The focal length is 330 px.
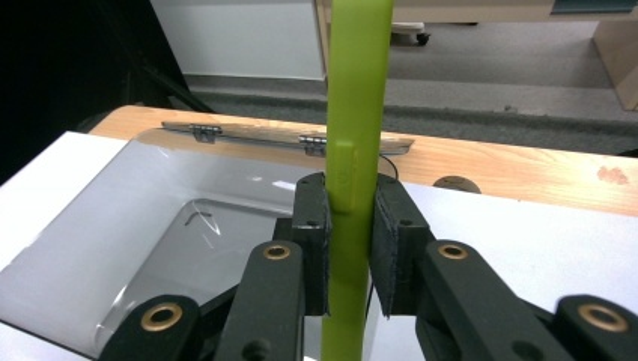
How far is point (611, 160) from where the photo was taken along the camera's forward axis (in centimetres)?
33.9

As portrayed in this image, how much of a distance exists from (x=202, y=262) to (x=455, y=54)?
5.409 feet

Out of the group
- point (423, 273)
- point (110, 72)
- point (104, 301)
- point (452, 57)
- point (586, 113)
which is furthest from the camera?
point (452, 57)

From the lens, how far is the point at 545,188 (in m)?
0.33

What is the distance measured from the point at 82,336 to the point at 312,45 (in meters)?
1.30

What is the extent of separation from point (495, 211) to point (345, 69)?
270 millimetres

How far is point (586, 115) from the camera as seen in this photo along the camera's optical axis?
121.7 cm

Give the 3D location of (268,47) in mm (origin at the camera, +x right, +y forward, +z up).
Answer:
(-216, 1414, 575)

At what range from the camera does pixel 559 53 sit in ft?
4.87

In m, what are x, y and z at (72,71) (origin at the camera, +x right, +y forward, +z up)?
(-0.936, 1.238, 0.414)

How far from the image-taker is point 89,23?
124.9 cm

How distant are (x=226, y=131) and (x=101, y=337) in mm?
200

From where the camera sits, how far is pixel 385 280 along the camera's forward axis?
0.08 m

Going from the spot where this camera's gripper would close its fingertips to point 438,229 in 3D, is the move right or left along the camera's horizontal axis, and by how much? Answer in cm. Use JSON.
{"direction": "right", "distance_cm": 9.9}

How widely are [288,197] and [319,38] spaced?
114.1cm

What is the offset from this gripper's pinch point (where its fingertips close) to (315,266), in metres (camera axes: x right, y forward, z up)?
(-0.010, -0.035, -0.014)

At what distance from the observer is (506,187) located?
1.103 feet

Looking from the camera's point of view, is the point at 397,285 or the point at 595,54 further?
the point at 595,54

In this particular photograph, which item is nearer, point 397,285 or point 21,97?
point 397,285

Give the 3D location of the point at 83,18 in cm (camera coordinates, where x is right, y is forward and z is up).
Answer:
(-88.6, 122.4, 60.8)

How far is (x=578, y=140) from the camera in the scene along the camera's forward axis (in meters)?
1.15

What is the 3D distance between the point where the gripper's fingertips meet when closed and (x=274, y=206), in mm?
231

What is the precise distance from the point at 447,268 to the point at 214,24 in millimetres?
1575

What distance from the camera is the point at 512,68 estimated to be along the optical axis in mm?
1459

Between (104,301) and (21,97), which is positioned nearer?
(104,301)

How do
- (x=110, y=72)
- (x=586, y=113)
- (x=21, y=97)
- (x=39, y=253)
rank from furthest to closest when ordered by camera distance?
(x=110, y=72) > (x=586, y=113) > (x=21, y=97) > (x=39, y=253)

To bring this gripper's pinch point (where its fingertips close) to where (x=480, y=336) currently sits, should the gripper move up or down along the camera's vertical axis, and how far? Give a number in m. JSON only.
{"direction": "down", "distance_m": 0.017}
